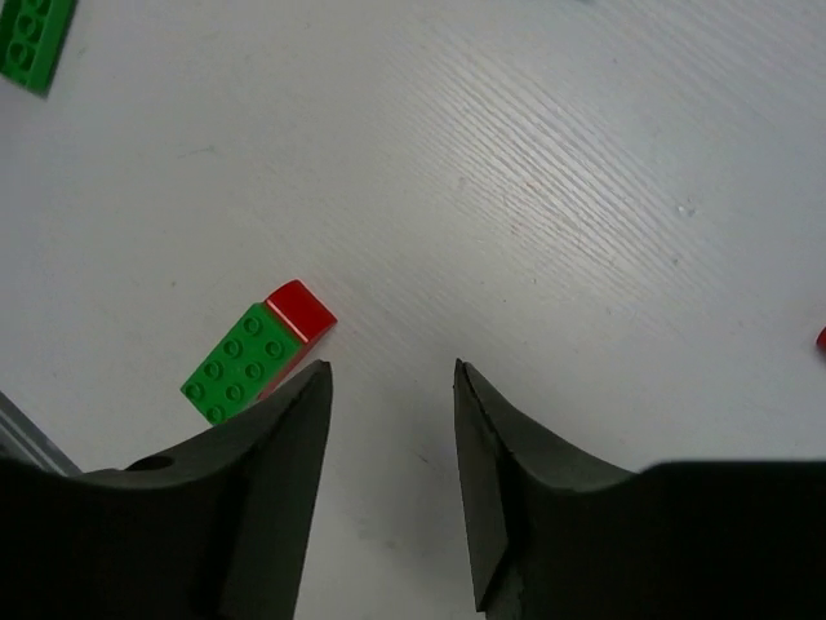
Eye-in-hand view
Question: Give me the side offset to the lime brick at x=256, y=349, measured from the fingertips.
[1] 2.8 in to the left
[2] 2.8 in to the right
Answer: 1

Question: In the approach direction, what's the distance between the fingertips and the lime brick at x=256, y=349?
[1] 4.9 in
[2] 2.5 in
Answer: 2

